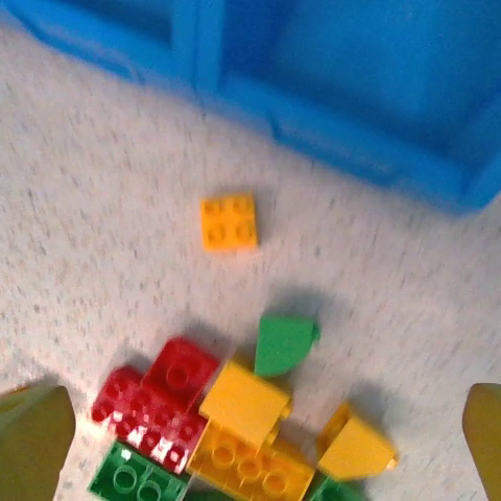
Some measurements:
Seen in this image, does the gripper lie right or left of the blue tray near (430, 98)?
left
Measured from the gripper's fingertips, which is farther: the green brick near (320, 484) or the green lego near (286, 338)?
green brick
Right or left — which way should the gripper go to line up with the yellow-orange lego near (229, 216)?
left
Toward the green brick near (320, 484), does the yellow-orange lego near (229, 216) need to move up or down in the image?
down
